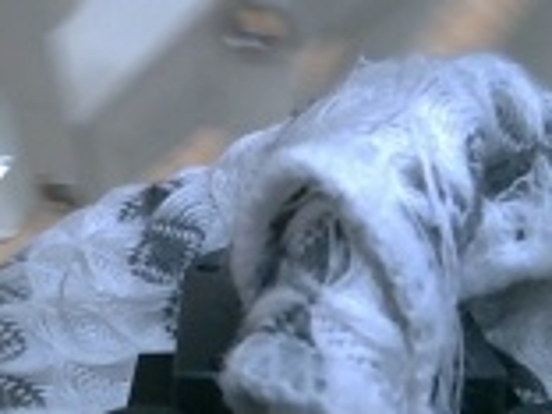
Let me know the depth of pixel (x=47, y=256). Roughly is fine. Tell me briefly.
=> Maybe 102 millimeters.
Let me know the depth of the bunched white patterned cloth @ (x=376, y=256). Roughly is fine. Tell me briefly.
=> Maybe 73 millimeters.
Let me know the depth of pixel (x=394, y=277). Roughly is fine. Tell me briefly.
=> Maybe 73 millimeters.
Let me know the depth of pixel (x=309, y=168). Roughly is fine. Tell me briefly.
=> Maybe 77 millimeters.
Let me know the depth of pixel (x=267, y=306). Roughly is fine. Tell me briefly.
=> Maybe 77 millimeters.
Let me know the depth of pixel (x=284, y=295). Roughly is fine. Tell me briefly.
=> Maybe 76 millimeters.
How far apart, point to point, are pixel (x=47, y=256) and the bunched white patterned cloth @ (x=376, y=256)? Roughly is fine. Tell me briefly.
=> Straight line: 50 millimeters.
